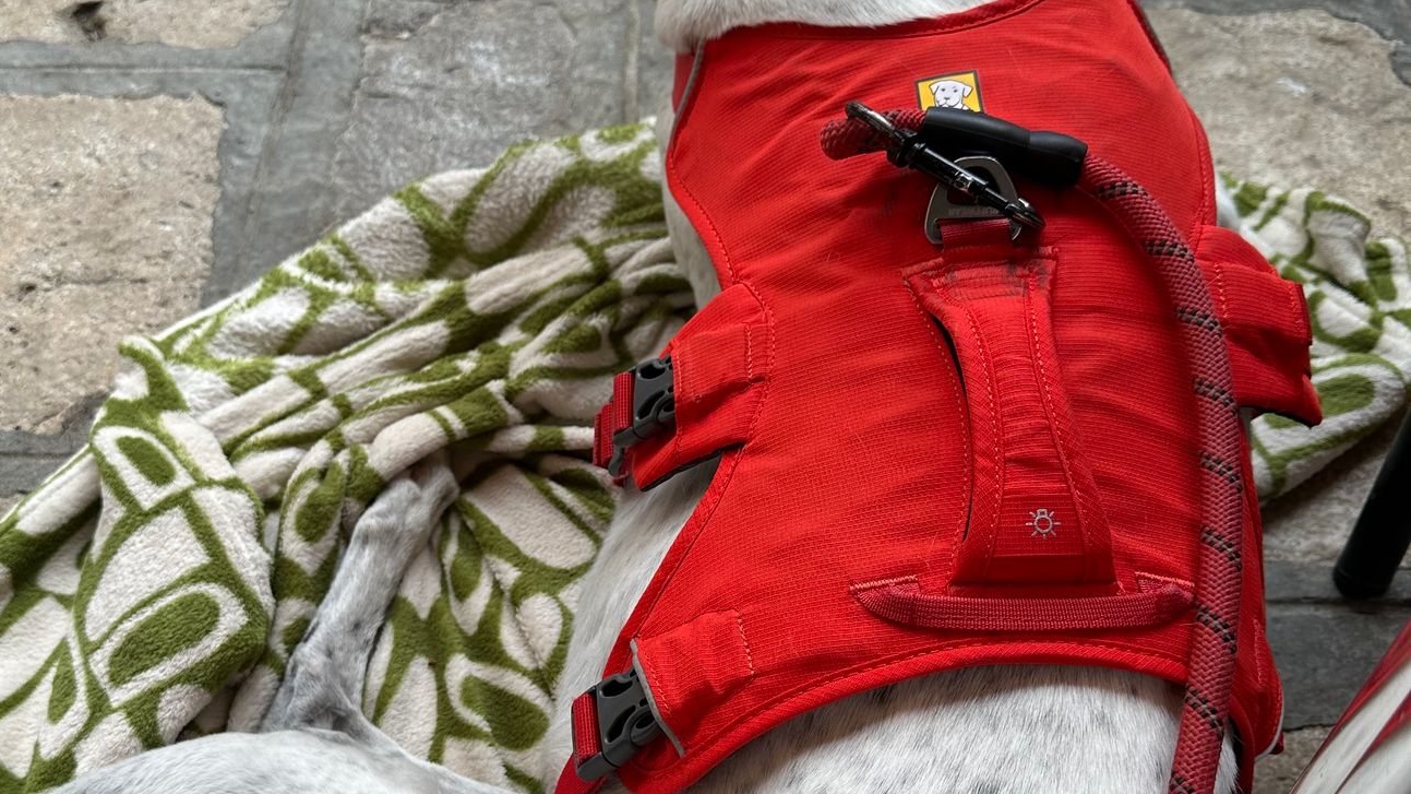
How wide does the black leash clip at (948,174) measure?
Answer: 1.1 inches
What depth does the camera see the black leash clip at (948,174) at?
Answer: 29.2 inches
